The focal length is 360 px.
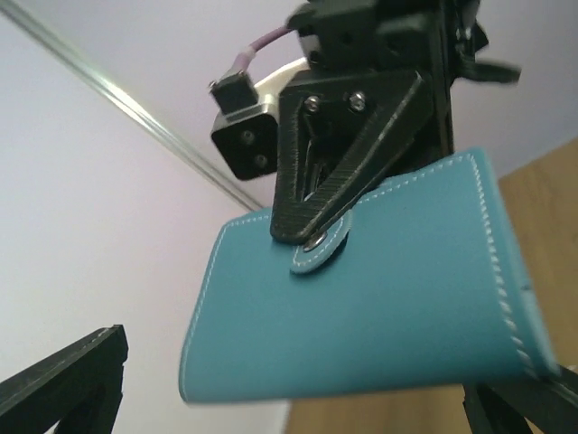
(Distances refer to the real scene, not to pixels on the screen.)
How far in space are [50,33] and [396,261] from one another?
88.0cm

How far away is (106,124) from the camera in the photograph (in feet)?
2.395

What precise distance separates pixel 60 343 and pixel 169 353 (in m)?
0.165

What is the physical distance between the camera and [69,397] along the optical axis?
72mm

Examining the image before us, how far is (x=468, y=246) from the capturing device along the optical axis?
0.082 metres

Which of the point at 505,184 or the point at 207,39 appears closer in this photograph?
the point at 505,184

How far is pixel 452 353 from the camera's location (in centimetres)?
7.1

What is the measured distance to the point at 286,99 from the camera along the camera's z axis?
0.160 metres

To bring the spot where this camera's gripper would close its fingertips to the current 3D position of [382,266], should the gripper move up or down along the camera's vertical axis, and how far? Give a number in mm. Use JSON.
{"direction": "up", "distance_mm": 22}

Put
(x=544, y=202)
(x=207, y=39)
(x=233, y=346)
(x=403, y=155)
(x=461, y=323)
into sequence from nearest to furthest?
(x=461, y=323) < (x=233, y=346) < (x=403, y=155) < (x=544, y=202) < (x=207, y=39)

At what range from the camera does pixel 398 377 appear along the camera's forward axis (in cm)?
7.7

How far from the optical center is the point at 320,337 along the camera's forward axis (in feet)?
0.299

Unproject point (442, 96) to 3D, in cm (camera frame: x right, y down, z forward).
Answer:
(6.1, -4.9, 13.8)

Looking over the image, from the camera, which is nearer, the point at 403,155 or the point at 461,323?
the point at 461,323

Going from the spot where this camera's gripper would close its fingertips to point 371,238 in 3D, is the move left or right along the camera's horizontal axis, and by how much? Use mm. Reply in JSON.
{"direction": "right", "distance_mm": 24}

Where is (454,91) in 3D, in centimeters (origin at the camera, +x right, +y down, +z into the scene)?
(28.0, -21.6, 58.9)

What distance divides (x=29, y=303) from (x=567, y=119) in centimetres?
87.8

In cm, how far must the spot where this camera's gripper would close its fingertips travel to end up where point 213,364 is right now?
2.7

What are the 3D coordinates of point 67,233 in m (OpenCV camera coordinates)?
(-0.366, 0.021, 0.583)

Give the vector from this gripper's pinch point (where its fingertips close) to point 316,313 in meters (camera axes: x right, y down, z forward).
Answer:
(0.007, -0.009, 0.001)

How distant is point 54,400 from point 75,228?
2.017 feet

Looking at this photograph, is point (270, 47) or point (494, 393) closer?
point (494, 393)

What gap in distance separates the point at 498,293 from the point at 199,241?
0.715m

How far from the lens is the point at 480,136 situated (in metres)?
0.624

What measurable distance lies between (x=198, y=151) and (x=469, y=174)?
0.786 meters

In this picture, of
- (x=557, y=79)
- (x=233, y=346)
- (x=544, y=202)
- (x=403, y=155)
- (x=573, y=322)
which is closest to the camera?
(x=233, y=346)

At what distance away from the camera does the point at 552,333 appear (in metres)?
0.383
